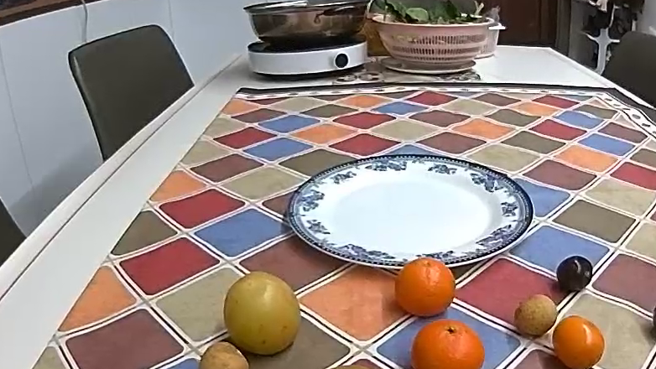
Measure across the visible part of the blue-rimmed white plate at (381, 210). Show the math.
Physical size: about 21.7 cm
Opposite edges: (286, 215), (531, 206)
Apparent size = sqrt((531 - 286)^2 + (215 - 206)^2) = 245 px
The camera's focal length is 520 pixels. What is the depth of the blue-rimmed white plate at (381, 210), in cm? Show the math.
Depth = focal length * physical size / apparent size = 520 * 21.7 / 245 = 46.1 cm
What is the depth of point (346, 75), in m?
0.992
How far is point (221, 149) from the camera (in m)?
0.645
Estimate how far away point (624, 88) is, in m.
0.932
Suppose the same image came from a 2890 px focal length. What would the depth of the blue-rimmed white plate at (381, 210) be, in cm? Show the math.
Depth = focal length * physical size / apparent size = 2890 * 21.7 / 245 = 256.0 cm
